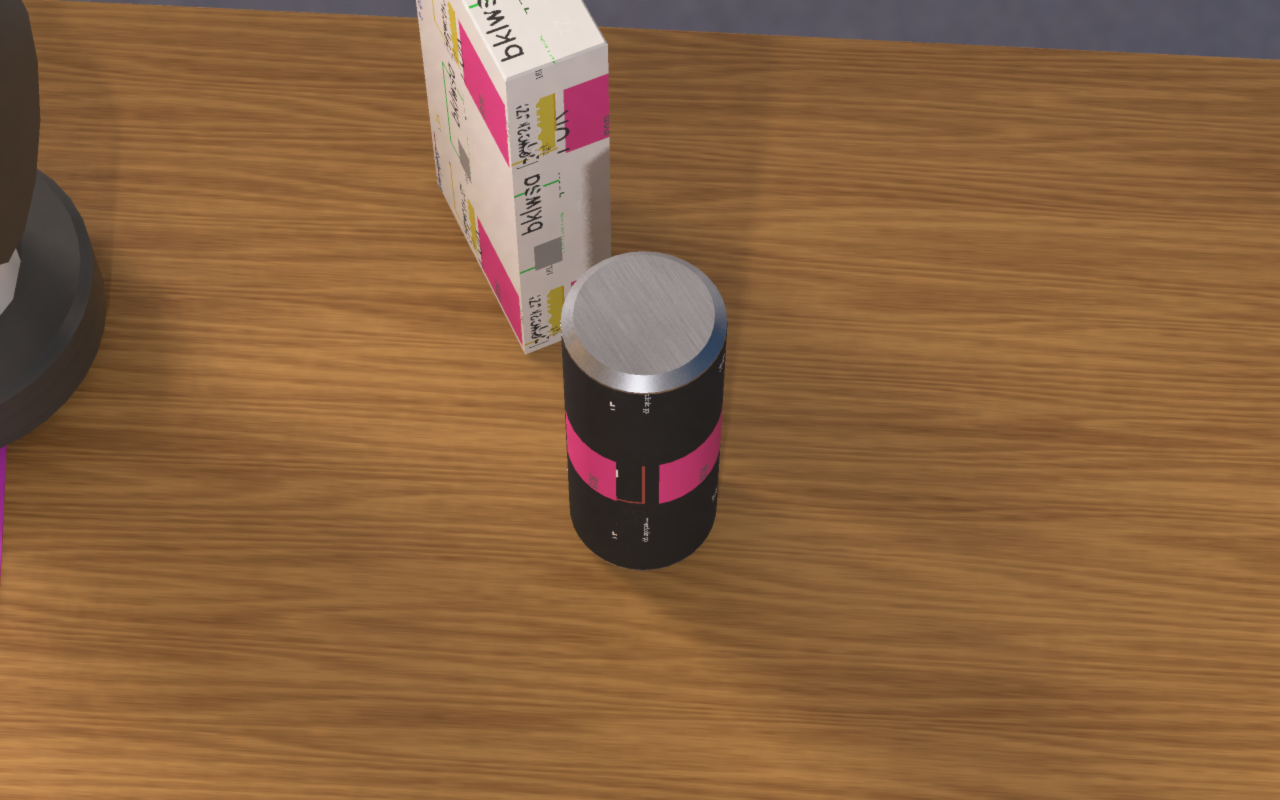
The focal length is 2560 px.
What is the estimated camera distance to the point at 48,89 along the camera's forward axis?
1022mm

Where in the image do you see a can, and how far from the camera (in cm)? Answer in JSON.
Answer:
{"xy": [643, 407], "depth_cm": 81.0}

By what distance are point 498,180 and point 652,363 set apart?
116 millimetres

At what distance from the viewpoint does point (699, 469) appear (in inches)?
33.93

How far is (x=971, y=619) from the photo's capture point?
906 millimetres

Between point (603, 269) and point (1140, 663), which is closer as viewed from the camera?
point (603, 269)

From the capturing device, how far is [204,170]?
39.46 inches

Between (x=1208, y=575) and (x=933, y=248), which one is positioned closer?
(x=1208, y=575)

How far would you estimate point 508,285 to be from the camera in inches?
36.98

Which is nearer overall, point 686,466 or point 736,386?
point 686,466

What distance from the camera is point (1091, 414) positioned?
0.948m

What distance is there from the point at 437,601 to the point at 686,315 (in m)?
0.164

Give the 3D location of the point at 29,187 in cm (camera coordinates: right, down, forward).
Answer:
(-21.1, -7.4, 88.7)

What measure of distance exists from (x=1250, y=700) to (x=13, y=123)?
0.468 m

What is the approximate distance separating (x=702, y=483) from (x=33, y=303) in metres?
0.256

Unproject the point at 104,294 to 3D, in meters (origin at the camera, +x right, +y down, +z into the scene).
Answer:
(-0.202, -0.040, 0.965)

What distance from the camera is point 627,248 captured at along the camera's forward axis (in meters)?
0.984

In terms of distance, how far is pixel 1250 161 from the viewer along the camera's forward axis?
3.297 ft
